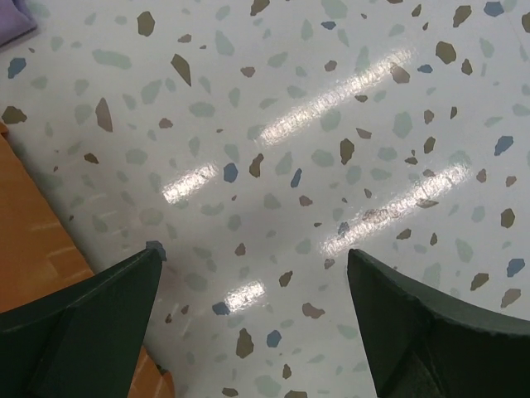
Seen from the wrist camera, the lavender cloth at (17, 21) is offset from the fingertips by 18 cm to the left.
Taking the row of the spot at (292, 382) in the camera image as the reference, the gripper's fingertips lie above it.
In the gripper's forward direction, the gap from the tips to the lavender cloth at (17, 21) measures 18 cm.
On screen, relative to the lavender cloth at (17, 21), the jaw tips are lower.
